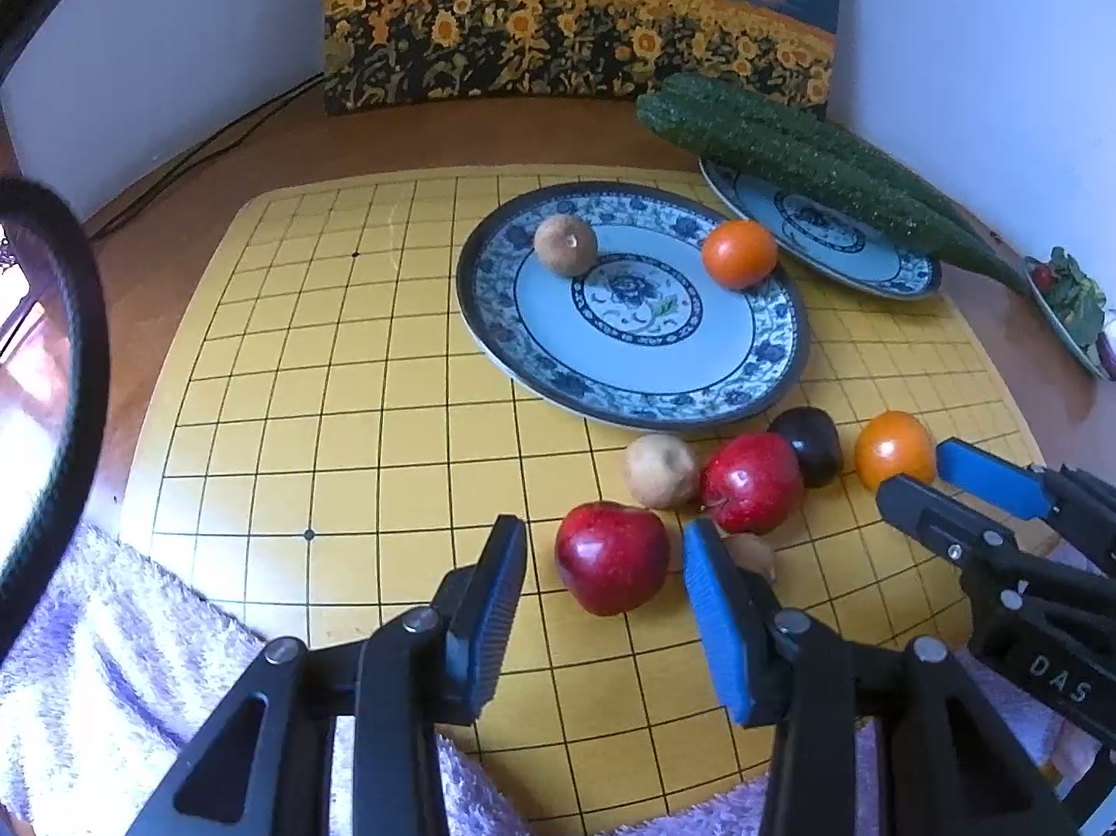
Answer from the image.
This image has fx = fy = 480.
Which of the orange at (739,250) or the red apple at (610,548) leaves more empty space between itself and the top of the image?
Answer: the red apple
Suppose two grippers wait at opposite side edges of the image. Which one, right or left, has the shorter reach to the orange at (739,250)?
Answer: right
